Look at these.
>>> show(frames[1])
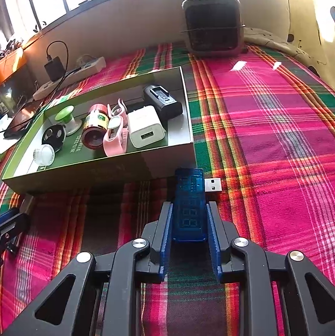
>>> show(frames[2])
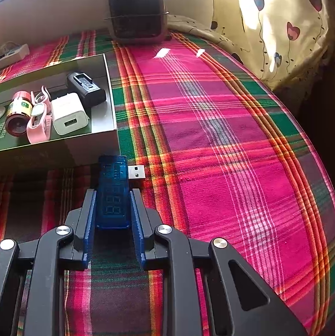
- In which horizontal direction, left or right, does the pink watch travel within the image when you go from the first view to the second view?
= left
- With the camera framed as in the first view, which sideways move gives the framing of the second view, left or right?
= right
